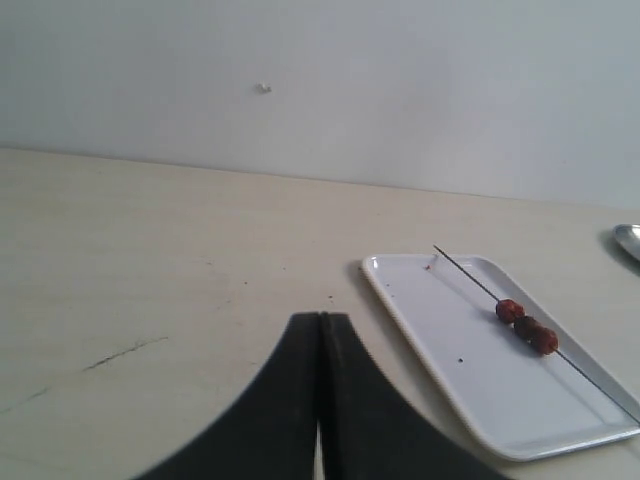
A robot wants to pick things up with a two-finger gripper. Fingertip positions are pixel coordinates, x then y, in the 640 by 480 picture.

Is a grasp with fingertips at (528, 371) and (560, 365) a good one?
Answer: No

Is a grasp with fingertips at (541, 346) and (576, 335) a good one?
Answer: No

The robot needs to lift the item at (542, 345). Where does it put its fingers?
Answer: [[492, 302], [551, 362]]

